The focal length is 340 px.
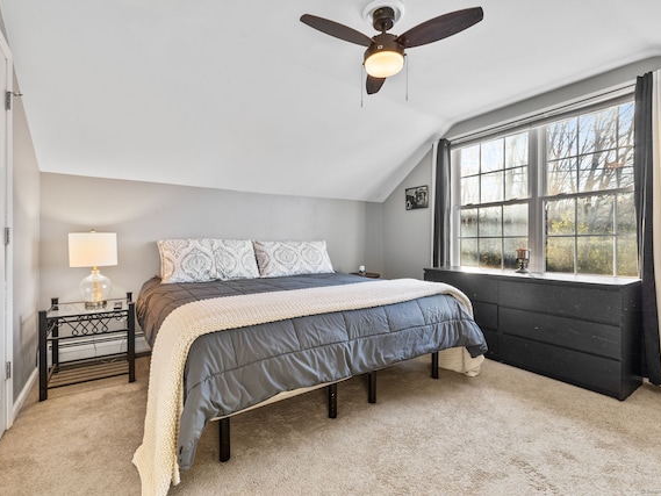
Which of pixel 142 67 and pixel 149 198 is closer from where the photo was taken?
pixel 142 67

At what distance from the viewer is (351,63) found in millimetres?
2529

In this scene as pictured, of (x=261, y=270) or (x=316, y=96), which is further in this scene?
(x=261, y=270)

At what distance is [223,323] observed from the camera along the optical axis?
5.10 feet

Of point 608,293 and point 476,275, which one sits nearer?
point 608,293

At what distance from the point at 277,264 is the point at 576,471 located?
270 centimetres

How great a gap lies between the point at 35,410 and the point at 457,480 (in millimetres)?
2483

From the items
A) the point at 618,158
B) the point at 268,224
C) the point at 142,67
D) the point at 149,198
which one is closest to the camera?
the point at 142,67

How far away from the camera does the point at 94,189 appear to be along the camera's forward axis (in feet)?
9.99

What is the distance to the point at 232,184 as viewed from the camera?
12.0ft

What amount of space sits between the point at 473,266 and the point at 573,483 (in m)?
2.47

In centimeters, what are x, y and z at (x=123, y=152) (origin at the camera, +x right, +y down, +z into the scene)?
(-179, -83, 292)

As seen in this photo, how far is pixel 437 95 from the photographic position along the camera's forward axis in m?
3.09

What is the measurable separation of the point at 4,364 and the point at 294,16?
255 cm

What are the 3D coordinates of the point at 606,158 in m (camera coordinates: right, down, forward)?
(2.29, -0.74, 2.80)

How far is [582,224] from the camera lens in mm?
2931

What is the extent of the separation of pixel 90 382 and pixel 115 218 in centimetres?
142

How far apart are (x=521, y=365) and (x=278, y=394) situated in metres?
2.14

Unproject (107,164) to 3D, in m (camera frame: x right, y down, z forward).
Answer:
(-1.97, -0.74, 2.97)

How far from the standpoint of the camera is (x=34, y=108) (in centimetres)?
241

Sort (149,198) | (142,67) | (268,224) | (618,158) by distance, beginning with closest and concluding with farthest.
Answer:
(142,67), (618,158), (149,198), (268,224)

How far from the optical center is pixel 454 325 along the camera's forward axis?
7.77 feet

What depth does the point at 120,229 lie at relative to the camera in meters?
3.13
